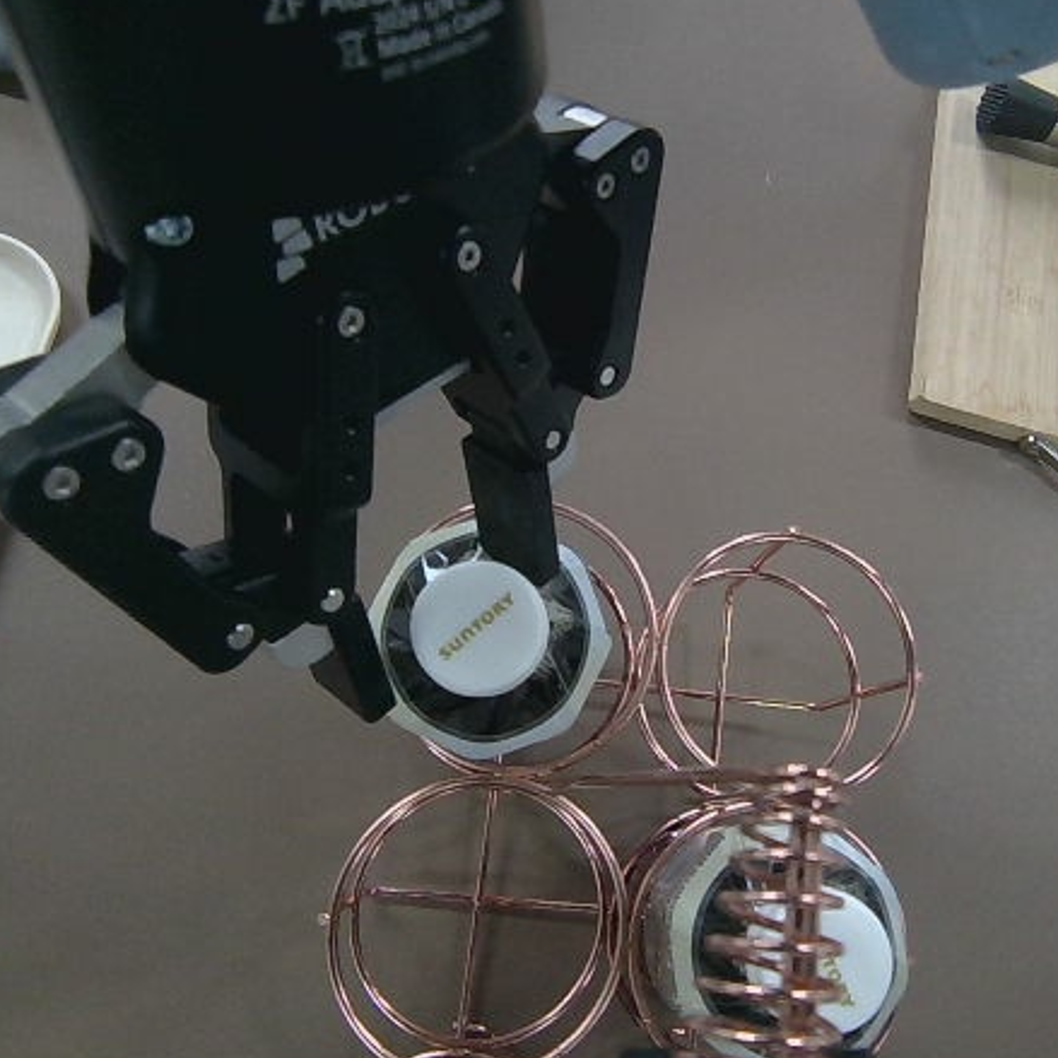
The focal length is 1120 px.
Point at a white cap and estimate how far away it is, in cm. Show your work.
Pixel: (478, 618)
Edges: (410, 627), (548, 627)
Size in pixels = 548 − 410 = 138 px
Actual size ≈ 3.7 cm
Distance = focal length × actual size ÷ size in pixels = 1120 × 3.7 ÷ 138 = 30.0 cm
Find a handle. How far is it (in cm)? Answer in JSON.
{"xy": [1035, 447], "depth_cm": 56.1}
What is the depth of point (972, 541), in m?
0.543
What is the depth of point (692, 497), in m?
0.515
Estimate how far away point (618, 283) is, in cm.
25.6
